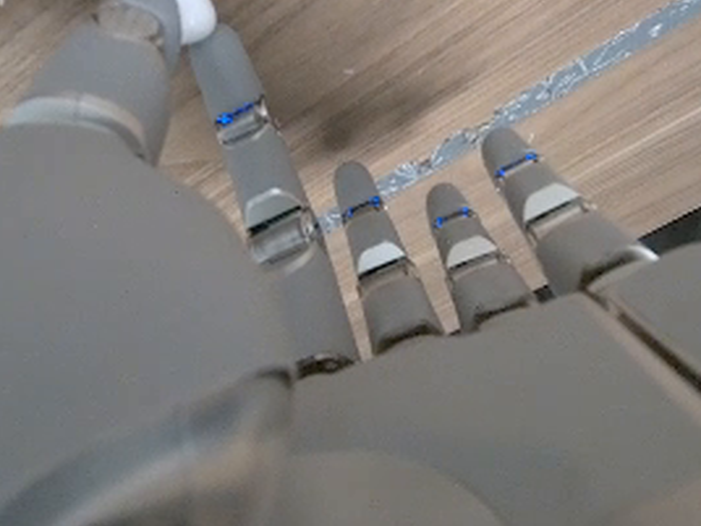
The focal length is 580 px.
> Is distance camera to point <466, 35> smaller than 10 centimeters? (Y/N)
N
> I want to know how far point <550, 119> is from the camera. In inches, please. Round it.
About 10 inches
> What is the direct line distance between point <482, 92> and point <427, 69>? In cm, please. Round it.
About 3 centimeters
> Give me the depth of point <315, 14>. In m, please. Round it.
About 0.16 meters
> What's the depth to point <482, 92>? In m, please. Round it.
About 0.22 meters
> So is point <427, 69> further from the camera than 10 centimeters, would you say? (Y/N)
Y
